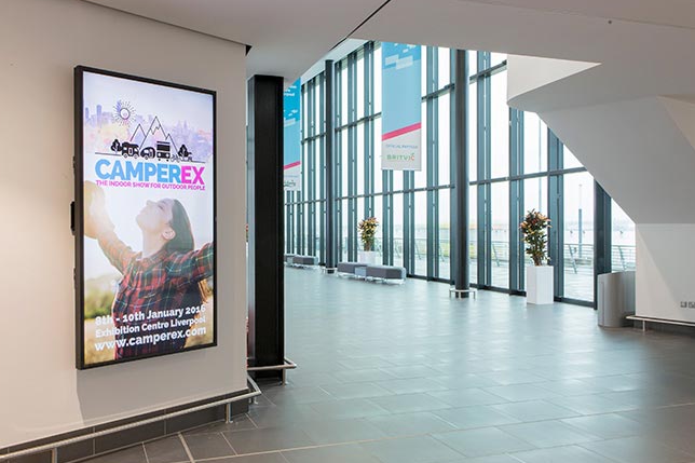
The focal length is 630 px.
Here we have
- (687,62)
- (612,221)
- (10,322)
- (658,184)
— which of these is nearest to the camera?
(10,322)

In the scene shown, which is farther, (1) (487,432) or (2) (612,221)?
(2) (612,221)

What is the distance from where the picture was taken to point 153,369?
4875 mm

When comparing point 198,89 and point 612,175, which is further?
point 612,175

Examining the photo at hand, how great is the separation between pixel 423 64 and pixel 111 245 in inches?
659

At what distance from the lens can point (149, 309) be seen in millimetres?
4734

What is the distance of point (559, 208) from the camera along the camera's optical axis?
1440cm

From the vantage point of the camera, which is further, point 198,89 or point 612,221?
point 612,221

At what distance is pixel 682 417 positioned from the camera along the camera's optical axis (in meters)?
5.64

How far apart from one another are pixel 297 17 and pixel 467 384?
4116 millimetres

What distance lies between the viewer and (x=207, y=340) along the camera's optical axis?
5154 millimetres

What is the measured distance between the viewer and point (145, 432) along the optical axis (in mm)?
4788

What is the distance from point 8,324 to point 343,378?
12.3 feet

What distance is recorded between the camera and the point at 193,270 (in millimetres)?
5045

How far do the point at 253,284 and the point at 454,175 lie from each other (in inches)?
443

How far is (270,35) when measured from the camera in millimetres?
5288

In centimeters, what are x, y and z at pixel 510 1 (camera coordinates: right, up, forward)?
(122, 172, 474)

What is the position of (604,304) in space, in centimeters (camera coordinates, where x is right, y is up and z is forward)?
(438, -125, 1088)

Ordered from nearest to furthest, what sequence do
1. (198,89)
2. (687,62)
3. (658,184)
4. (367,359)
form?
1. (198,89)
2. (687,62)
3. (367,359)
4. (658,184)

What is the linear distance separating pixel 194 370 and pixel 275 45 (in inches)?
115

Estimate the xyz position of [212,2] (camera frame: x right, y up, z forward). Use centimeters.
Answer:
(-98, 165, 450)

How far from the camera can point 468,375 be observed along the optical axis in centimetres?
716

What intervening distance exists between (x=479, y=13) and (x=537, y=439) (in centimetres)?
338
